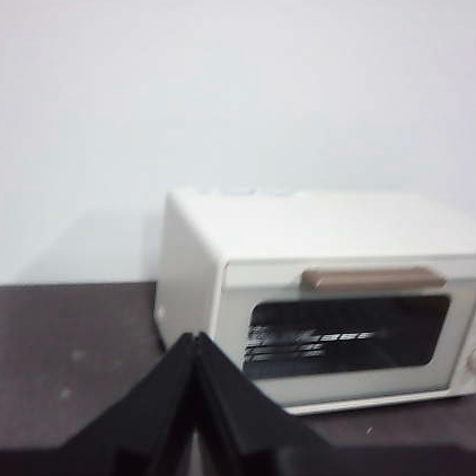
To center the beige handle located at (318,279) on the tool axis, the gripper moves 107 mm right and 111 mm down.
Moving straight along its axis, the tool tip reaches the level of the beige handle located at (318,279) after 302 mm.
